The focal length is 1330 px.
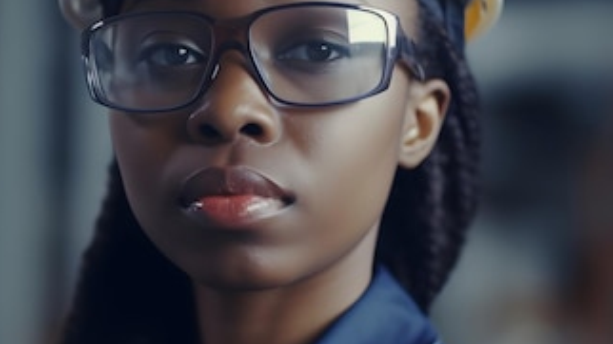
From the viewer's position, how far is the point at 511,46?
15.1 ft

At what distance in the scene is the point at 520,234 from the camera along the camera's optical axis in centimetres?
739

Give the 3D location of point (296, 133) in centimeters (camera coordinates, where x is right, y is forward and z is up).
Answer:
(-1, 95, 3)

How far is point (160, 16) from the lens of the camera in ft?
3.15

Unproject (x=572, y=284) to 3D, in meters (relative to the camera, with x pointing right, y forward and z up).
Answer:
(0.79, 3.99, -0.34)

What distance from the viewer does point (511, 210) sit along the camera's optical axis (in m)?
7.38

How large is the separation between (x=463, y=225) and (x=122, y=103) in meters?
0.35

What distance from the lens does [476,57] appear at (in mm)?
4470

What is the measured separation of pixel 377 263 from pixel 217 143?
0.26m

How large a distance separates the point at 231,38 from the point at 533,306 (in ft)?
20.9

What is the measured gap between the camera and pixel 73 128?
377 centimetres

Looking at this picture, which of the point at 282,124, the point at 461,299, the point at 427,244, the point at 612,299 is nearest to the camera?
the point at 282,124

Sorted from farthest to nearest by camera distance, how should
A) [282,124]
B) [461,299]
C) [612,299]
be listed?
[461,299], [612,299], [282,124]

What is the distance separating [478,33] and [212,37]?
1.12ft

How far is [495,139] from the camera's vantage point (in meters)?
7.09

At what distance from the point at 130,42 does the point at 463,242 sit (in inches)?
14.5

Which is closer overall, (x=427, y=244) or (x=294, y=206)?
(x=294, y=206)

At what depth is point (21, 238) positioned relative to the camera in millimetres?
4010

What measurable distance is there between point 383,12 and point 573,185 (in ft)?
17.2

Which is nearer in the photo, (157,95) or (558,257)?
(157,95)

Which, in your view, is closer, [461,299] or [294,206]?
[294,206]

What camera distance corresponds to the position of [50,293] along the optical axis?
4794 mm

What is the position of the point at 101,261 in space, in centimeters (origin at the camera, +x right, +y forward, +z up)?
(-18, 117, -8)
